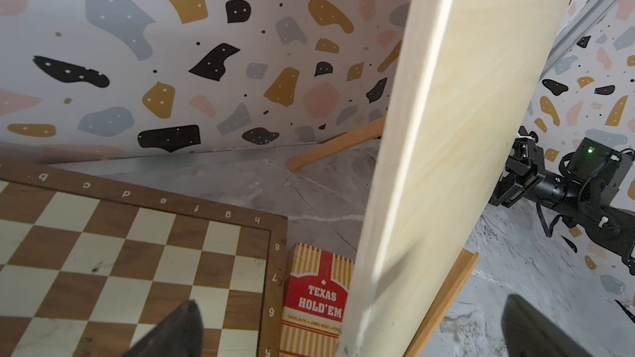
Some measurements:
> Is the fingertip distance to the chessboard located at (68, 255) shorter than 0.5 metres? Yes or no?
Yes
